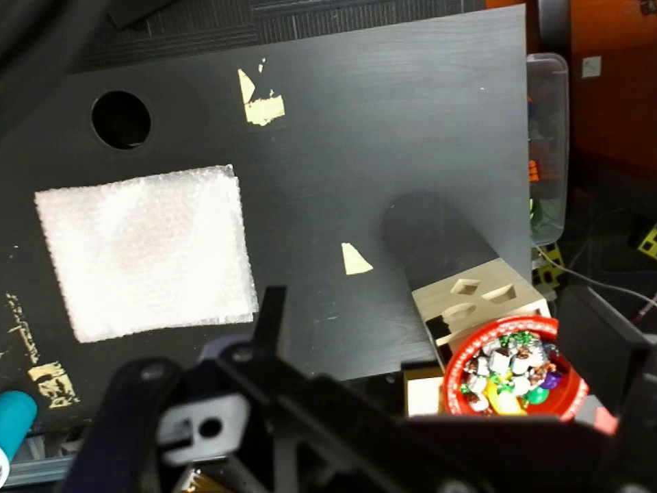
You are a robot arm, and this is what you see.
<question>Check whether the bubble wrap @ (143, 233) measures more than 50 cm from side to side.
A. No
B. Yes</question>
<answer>A</answer>
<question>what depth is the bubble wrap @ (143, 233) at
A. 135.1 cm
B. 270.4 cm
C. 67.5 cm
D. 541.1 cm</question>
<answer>C</answer>
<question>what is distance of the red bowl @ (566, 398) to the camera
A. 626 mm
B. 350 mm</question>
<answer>A</answer>
